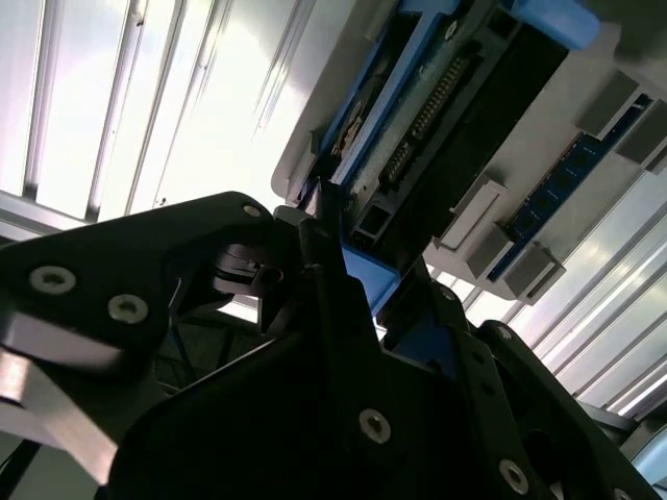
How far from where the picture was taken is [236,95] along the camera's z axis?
244mm

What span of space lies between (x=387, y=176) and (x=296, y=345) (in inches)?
2.48

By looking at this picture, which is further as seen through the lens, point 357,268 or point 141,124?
point 141,124

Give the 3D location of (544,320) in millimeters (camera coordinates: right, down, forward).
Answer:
(176, 61, 339)

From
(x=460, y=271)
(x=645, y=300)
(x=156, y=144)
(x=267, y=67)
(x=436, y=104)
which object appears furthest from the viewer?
(x=645, y=300)

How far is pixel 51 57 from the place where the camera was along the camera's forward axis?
0.757 ft

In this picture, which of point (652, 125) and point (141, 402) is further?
point (652, 125)

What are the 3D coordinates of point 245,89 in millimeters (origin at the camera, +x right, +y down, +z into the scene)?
(-51, -93, 242)

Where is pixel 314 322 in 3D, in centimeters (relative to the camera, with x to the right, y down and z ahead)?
(-0.4, 1.6, 8.8)

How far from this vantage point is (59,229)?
286 millimetres

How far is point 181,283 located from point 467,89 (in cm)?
8.6

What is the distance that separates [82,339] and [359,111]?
0.527 ft

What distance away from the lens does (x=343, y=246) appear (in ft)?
0.418

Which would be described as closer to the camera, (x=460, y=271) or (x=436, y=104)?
(x=436, y=104)

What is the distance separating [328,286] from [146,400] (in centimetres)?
4.4

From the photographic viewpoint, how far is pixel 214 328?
137.8 cm

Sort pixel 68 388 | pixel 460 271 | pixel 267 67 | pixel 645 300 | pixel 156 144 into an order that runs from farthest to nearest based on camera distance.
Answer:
1. pixel 645 300
2. pixel 460 271
3. pixel 156 144
4. pixel 267 67
5. pixel 68 388

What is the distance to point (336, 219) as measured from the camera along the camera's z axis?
0.134 m

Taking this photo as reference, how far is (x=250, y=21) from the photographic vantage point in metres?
0.224

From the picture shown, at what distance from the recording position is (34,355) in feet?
0.211

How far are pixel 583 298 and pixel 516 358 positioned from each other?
26.5 centimetres

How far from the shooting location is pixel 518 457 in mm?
74

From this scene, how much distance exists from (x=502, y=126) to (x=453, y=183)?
0.063 feet
